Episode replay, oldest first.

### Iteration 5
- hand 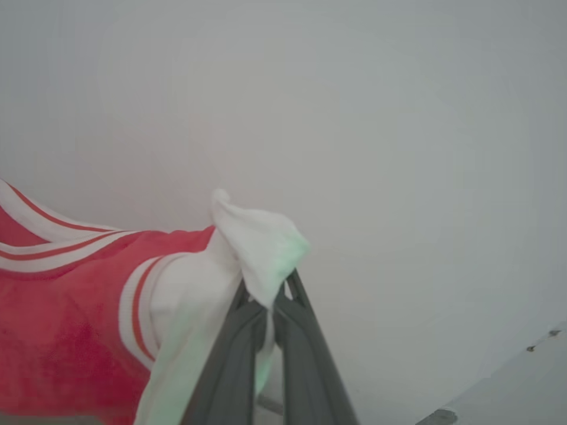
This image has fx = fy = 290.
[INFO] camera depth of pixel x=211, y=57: 13 inches.

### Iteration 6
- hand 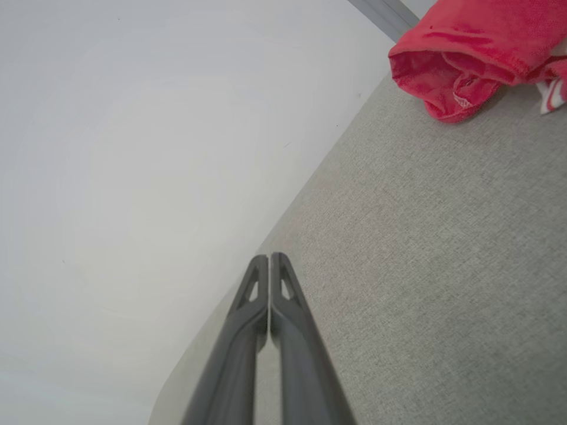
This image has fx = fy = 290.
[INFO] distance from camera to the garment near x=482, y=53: 7 inches.
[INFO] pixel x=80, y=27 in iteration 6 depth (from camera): 16 inches.
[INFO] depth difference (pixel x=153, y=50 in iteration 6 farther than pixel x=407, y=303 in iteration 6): 10 inches.
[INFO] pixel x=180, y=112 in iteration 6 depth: 20 inches.
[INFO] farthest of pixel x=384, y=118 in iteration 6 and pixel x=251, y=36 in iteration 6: Pixel x=251, y=36 in iteration 6.
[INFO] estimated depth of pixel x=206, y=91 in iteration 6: 20 inches.
